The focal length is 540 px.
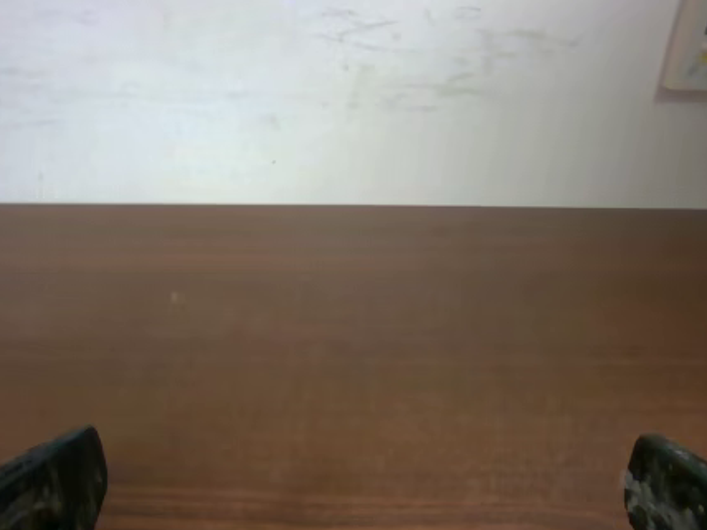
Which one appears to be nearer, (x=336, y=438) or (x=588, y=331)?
(x=336, y=438)

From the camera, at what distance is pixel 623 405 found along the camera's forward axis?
34.5 cm

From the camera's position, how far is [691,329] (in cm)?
41.8

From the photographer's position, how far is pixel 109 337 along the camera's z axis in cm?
40.7

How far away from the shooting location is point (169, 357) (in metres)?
0.388

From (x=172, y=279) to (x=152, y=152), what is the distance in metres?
0.191

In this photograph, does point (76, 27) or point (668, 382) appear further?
point (76, 27)

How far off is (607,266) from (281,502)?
38.0 centimetres

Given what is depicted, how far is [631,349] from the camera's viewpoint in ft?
1.300

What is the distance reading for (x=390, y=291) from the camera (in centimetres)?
46.8

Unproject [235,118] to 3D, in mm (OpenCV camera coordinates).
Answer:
(-126, -157, 580)

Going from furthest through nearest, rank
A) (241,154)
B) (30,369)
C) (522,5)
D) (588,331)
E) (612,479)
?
(241,154)
(522,5)
(588,331)
(30,369)
(612,479)

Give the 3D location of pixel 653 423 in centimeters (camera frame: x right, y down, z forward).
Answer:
(19.0, 10.0, 33.1)

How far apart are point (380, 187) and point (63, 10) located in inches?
14.30

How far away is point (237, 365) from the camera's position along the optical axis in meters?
0.380

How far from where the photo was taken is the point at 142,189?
2.030 ft

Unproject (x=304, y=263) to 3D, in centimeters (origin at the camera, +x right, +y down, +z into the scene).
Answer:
(-4.5, -0.1, 50.8)

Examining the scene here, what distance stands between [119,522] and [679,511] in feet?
0.897

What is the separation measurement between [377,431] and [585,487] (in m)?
0.121

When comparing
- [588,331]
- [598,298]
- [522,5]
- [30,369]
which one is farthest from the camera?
[522,5]

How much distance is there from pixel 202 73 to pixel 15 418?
14.64 inches

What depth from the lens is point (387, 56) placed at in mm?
549

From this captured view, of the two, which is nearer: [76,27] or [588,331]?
[588,331]
